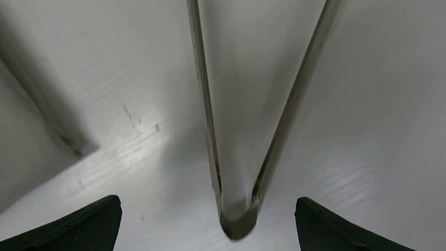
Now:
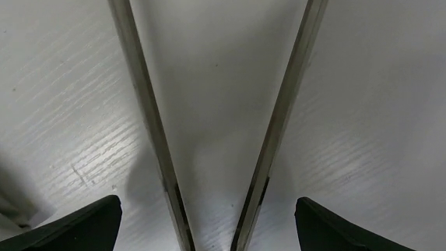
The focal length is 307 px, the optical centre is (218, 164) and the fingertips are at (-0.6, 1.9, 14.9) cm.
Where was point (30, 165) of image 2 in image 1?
[88, 102]
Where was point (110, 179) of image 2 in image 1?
[154, 119]
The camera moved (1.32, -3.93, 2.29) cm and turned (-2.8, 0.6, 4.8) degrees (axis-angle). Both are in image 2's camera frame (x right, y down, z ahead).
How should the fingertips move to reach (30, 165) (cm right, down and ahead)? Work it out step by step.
Match in image 1: (88, 102)
Lens distortion: small
With the camera's turn undone = (88, 102) rotated by (2.8, -0.6, -4.8) degrees = (77, 97)
Disparity in y = 97 - 165 = -68 px
Pixels from centre = 97 - 164 = -67 px
Depth = (focal length * move down - pixels from centre * move ahead) / disparity = (307 * (-3.93) - (-67) * 2.29) / (-68) = (-1206.51 - (-153.43)) / (-68) = -1053.08 / (-68) = 15.5 cm
Right of the camera ≈ -9.6 cm
Down from the camera ≈ 0.1 cm
Offset = (right, down, depth) - fingertips = (-9.6, 0.1, 15.5) - (-0.6, 1.9, 14.9) = (-9.0, -1.8, 0.6) cm
Between the fingers? no
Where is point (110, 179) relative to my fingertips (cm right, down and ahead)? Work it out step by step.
Match in image 1: (154, 119)
Lens distortion: small
With the camera's turn undone = (154, 119) rotated by (2.8, -0.6, -4.8) degrees = (146, 109)
Disparity in y = 109 - 179 = -70 px
Pixels from centre = 109 - 164 = -55 px
Depth = (focal length * move down - pixels from centre * move ahead) / disparity = (307 * (-3.93) - (-55) * 2.29) / (-70) = (-1206.51 - (-125.95)) / (-70) = -1080.56 / (-70) = 15.4 cm
Right of the camera = (x - centre x) * depth / focal length = (110 - 218) * 15.4 / 307 = -5.4 cm
Down from the camera = (y - centre y) * depth / focal length = (179 - 164) * 15.4 / 307 = 0.8 cm
Offset = (right, down, depth) - fingertips = (-5.4, 0.8, 15.4) - (-0.6, 1.9, 14.9) = (-4.8, -1.1, 0.5) cm
Between the fingers? maybe
